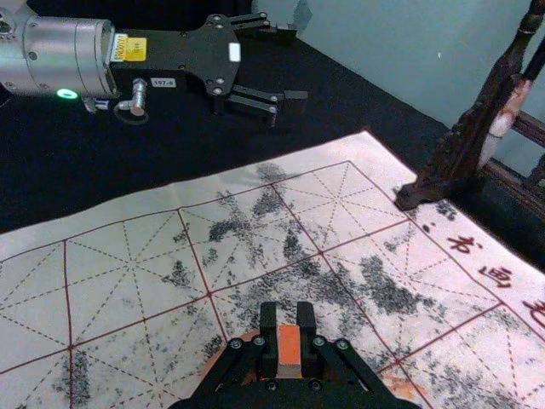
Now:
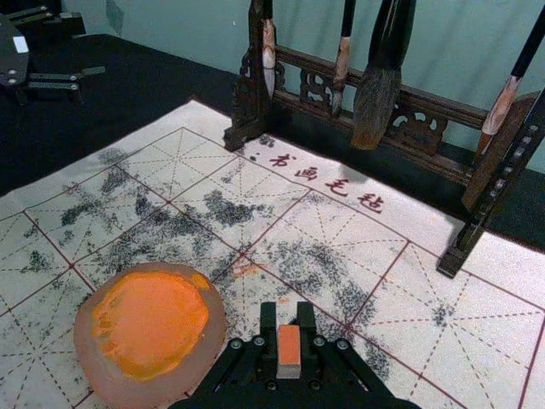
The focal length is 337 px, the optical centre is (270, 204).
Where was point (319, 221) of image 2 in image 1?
[509, 358]
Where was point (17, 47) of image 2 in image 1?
[231, 54]
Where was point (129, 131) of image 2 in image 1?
[292, 149]
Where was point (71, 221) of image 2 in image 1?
[217, 237]
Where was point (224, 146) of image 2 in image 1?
[393, 202]
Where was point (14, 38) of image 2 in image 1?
[231, 45]
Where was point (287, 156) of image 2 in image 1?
[471, 240]
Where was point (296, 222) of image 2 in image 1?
[476, 345]
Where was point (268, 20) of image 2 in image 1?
[528, 82]
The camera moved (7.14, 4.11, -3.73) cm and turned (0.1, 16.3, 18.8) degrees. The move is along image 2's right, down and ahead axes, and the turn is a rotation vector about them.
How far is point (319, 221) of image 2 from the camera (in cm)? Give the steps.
In image 1: (509, 358)
Lens distortion: small
Without the rotation = (509, 358) rotated by (-0.1, -16.3, -18.8) degrees = (417, 277)
Shift in x = 417 - 319 = 98 px
Pixels from centre = 417 - 270 = 147 px
Depth = (focal length · move right - pixels from centre · move ahead) / shift = (337 · 7.14 - 147 · (-3.73)) / 98 = (2406.18 - (-548.31)) / 98 = 2954.49 / 98 = 30.1 cm
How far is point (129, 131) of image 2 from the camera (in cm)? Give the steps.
In image 1: (292, 149)
Lens distortion: small
Without the rotation = (292, 149) rotated by (-0.1, -16.3, -18.8) degrees = (177, 160)
Shift in x = 177 - 129 = 48 px
Pixels from centre = 177 - 270 = -93 px
Depth = (focal length · move right - pixels from centre · move ahead) / shift = (337 · 7.14 - (-93) · (-3.73)) / 48 = (2406.18 - 346.89) / 48 = 2059.29 / 48 = 42.9 cm
